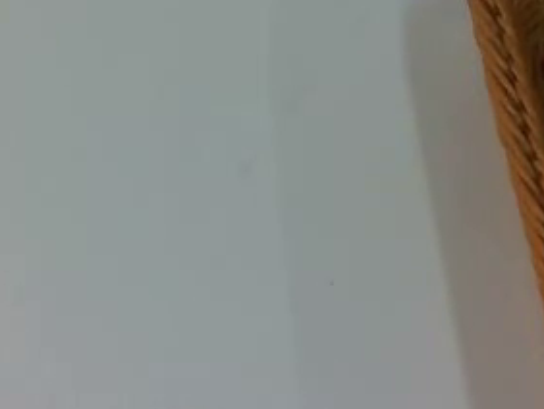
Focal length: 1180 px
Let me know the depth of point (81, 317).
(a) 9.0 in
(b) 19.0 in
b
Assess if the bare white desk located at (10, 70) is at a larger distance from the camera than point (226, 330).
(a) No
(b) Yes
b
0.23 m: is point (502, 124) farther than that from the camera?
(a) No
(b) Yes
b
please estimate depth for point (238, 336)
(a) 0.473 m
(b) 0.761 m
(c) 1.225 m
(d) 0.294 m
a
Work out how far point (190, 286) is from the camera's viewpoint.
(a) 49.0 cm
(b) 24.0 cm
a
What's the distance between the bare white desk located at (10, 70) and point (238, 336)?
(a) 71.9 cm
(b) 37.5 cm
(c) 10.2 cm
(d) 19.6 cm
d
